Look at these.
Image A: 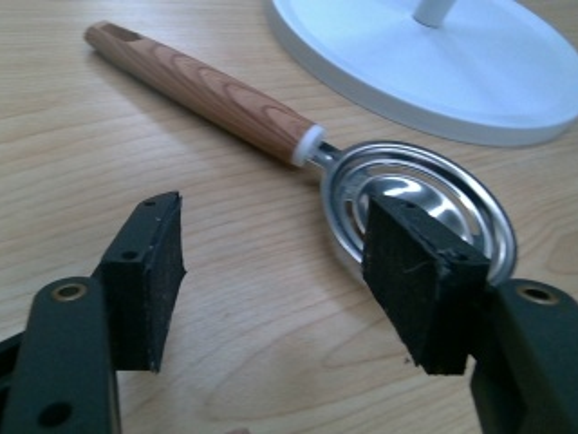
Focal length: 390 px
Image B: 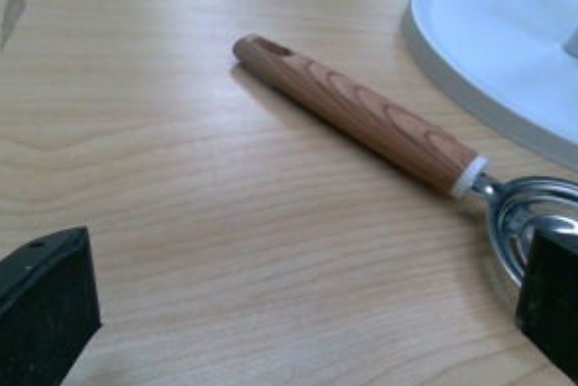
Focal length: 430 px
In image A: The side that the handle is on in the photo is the left.
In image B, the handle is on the right.
